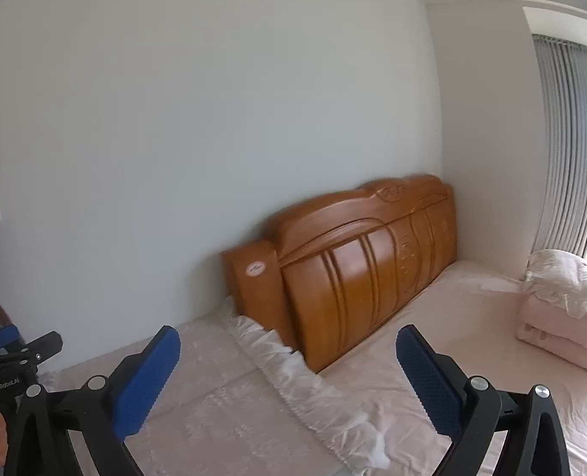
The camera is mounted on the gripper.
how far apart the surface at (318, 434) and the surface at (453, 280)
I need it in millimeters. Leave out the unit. 1277
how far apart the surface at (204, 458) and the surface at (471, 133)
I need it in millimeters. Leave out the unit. 1918
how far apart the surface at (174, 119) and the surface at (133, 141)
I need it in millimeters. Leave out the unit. 120
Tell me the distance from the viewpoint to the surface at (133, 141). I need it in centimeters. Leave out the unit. 54.1
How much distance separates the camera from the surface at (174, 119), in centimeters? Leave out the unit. 58.9
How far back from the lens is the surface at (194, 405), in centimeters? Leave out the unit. 44.2
